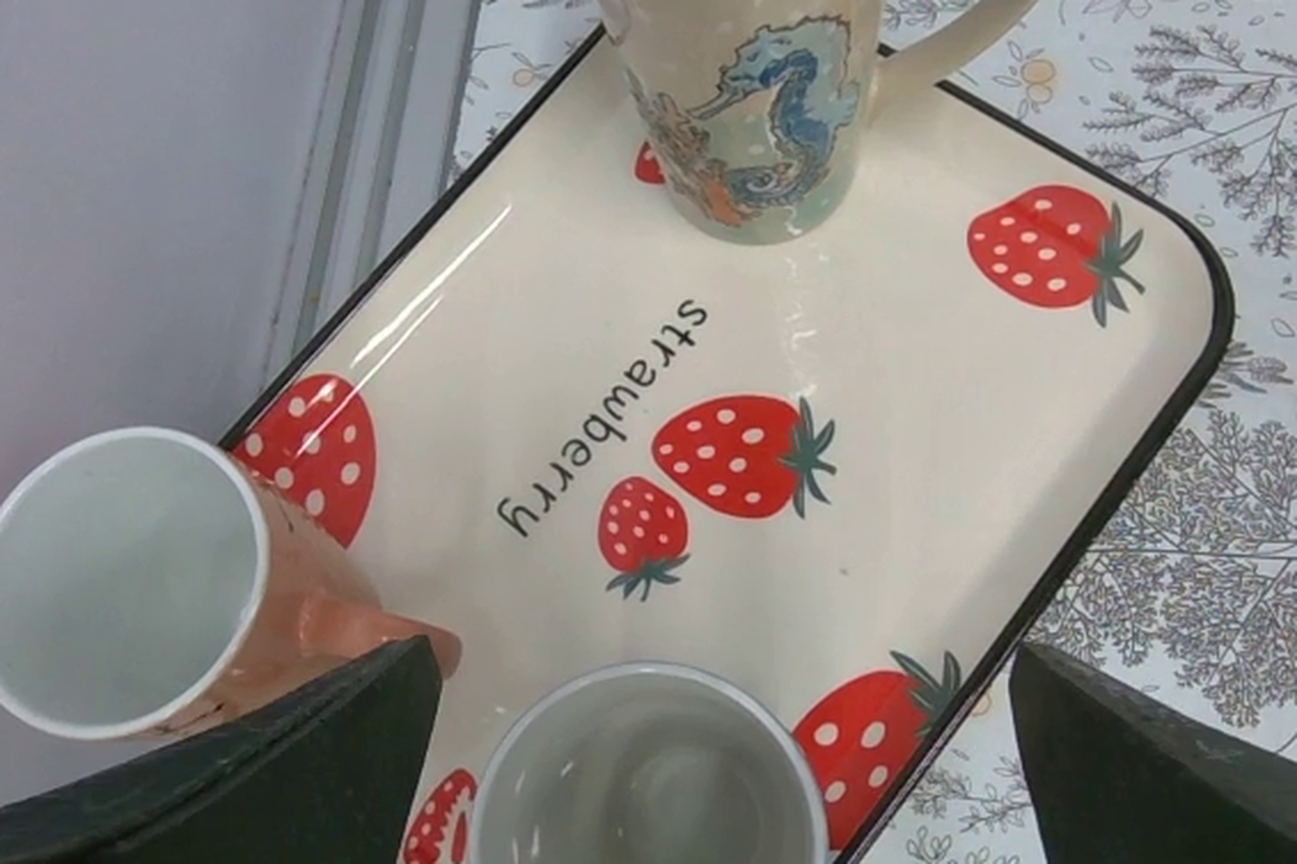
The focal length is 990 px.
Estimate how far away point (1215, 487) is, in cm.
33.7
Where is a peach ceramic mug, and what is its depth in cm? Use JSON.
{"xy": [166, 594], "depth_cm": 31.8}
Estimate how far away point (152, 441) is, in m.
0.258
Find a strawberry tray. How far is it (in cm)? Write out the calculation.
Pixel: (759, 464)
Edges: (372, 277), (956, 720)
Size in the image = sqrt((956 - 372)^2 + (720 - 277)^2) = 733 px
Real size ≈ 27.0 cm
Depth = focal length * real size / size in the image = 990 * 27.0 / 733 = 36.5 cm
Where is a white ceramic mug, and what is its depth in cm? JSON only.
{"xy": [651, 805], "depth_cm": 31.6}
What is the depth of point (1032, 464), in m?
0.342
